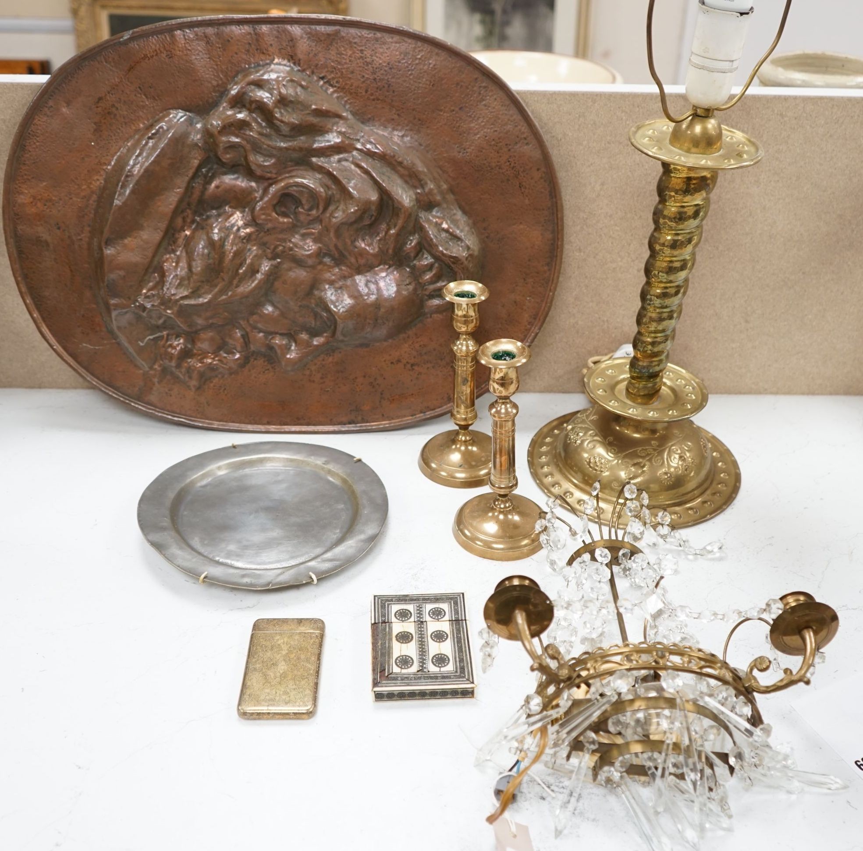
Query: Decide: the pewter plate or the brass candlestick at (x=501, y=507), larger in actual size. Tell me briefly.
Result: In real life, the pewter plate.
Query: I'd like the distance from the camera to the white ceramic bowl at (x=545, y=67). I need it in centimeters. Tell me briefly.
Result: Estimated at 186 cm.
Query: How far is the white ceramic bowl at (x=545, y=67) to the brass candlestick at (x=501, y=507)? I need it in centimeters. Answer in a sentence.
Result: It's about 84 cm.
